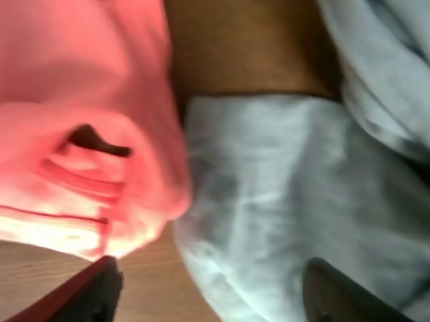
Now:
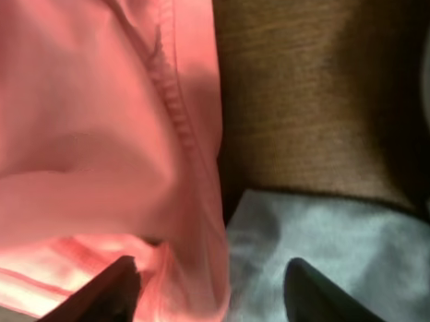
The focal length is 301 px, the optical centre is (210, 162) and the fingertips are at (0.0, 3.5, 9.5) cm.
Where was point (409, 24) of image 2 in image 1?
out of view
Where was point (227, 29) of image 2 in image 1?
out of view
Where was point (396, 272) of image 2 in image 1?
[319, 146]
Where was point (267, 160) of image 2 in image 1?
[209, 69]
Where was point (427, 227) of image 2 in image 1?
[339, 106]
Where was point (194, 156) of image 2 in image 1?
[147, 64]
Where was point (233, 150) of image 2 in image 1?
[180, 65]
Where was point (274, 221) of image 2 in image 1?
[220, 121]
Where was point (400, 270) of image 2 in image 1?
[322, 143]
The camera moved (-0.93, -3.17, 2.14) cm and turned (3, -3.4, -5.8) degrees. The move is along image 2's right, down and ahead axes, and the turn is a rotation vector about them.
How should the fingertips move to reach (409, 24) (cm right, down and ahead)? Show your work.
Same point in image 1: out of view, so can't triangulate
Depth by eye ~ 9.4 cm
Right of the camera = (x - centre x) * depth / focal length = (409 - 210) * 9.4 / 301 = 6.2 cm
Down from the camera = (y - centre y) * depth / focal length = (24 - 162) * 9.4 / 301 = -4.3 cm
Offset = (right, down, depth) - fingertips = (6.2, -4.3, 9.4) - (0.0, 3.5, 9.5) = (6.2, -7.8, -0.1) cm
Between the fingers? no
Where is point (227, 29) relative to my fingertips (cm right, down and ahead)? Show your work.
Same point in image 1: out of view, so can't triangulate
Depth by eye ~ 10.6 cm
Right of the camera = (x - centre x) * depth / focal length = (227 - 210) * 10.6 / 301 = 0.6 cm
Down from the camera = (y - centre y) * depth / focal length = (29 - 162) * 10.6 / 301 = -4.7 cm
Offset = (right, down, depth) - fingertips = (0.6, -4.7, 10.6) - (0.0, 3.5, 9.5) = (0.6, -8.2, 1.1) cm
Between the fingers? no
